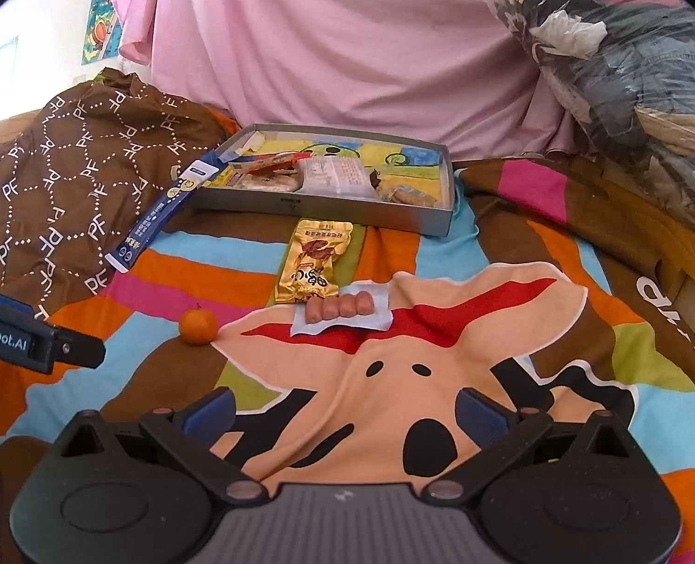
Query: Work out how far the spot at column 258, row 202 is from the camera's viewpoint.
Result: About 15.5 in
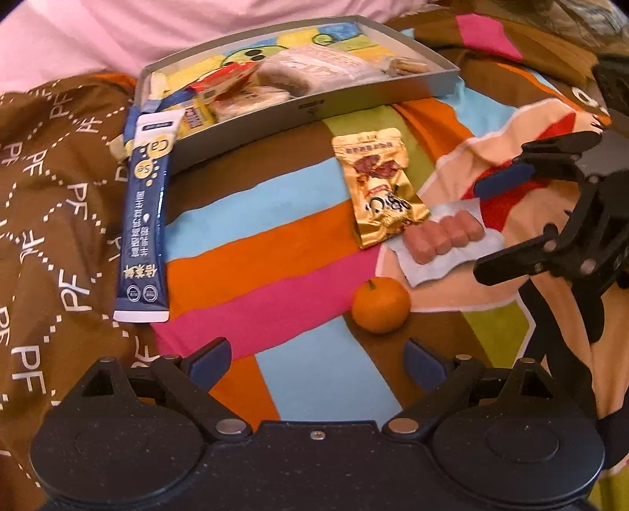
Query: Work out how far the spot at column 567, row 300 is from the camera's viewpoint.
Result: About 6.0 in
